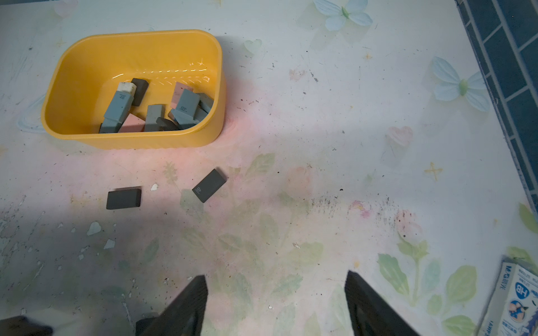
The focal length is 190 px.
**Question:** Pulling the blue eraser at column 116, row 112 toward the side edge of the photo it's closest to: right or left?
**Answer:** Left

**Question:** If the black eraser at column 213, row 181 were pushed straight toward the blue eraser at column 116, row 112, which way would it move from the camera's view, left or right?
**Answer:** Left

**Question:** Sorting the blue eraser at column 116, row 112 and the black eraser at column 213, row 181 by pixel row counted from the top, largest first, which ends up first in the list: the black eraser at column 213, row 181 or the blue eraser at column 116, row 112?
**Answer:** The black eraser

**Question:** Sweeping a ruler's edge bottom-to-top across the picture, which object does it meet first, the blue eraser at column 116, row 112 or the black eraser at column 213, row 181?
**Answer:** The black eraser

